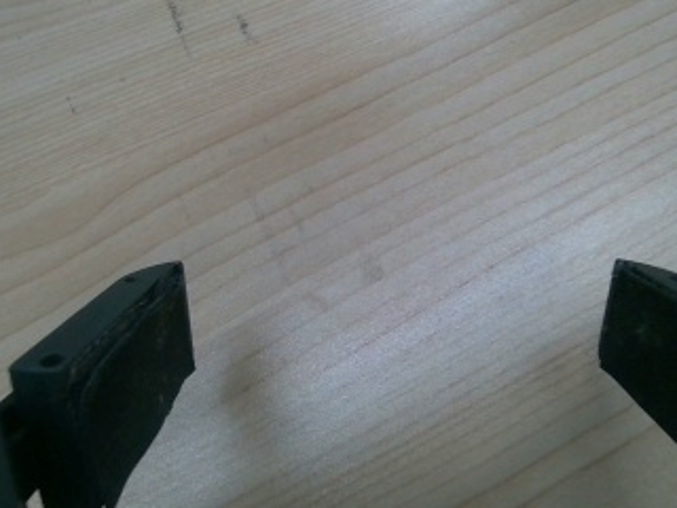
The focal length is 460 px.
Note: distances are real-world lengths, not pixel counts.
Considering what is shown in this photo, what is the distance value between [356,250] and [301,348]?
1.18 inches

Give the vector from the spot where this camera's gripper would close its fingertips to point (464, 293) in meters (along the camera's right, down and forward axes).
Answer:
(0.021, 0.003, 0.005)

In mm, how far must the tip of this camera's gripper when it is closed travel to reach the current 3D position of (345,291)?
13

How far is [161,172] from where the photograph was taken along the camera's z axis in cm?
14.3

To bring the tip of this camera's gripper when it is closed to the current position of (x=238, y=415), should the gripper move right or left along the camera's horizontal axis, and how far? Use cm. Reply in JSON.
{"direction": "left", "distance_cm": 3.6}

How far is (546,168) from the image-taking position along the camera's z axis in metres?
0.129

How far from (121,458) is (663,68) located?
0.566 ft

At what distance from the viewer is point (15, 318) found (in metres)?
0.131

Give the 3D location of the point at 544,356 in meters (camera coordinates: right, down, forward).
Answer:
(0.050, 0.025, 0.110)

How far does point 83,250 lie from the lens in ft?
0.447

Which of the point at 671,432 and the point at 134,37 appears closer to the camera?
the point at 671,432

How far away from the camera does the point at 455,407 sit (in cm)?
10.8

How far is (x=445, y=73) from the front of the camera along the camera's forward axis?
146 mm

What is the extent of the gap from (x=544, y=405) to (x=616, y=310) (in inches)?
1.23

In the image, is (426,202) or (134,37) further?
(134,37)

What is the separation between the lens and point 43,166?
149 millimetres

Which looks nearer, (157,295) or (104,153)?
(157,295)

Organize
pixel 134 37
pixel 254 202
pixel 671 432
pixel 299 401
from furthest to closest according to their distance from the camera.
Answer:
pixel 134 37 → pixel 254 202 → pixel 299 401 → pixel 671 432

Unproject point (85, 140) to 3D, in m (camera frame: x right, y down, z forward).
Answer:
(-0.083, -0.037, 0.151)

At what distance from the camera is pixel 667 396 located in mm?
77

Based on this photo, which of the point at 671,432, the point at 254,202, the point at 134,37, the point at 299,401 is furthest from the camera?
the point at 134,37

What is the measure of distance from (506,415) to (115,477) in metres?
0.082

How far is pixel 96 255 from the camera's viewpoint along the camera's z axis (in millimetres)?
135

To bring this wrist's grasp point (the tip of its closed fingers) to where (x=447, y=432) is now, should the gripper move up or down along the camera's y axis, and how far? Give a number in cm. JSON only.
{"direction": "down", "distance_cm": 3.4}

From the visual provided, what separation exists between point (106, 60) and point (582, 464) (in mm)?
190

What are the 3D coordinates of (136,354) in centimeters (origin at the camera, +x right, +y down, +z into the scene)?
(-3.2, 1.6, 7.3)

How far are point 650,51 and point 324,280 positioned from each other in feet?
0.407
